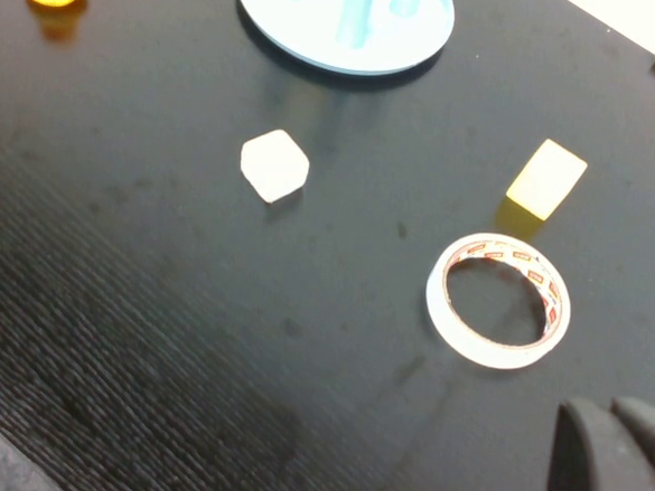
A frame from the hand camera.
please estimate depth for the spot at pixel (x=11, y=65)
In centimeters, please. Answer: About 49.0 cm from the camera.
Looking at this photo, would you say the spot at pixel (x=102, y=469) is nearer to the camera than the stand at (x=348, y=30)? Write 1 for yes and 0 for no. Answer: 1
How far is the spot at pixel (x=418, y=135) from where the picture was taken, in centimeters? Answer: The depth is 53.6 cm.
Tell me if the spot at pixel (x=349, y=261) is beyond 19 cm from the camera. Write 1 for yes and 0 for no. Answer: 1
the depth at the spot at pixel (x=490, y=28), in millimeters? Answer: About 624 mm from the camera.
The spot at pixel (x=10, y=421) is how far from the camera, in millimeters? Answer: Maybe 359 mm.
